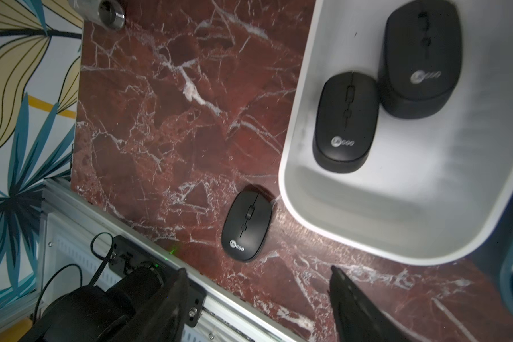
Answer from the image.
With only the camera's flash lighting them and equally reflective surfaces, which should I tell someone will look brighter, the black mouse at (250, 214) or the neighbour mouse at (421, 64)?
The neighbour mouse

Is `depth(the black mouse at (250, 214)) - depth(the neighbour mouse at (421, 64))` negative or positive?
Positive

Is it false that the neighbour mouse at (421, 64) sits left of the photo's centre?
Yes

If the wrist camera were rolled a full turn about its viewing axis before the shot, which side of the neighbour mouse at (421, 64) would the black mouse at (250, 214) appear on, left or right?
Left

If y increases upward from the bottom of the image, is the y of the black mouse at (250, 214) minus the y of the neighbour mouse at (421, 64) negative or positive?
Negative

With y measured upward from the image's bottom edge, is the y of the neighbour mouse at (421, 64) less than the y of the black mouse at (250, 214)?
No

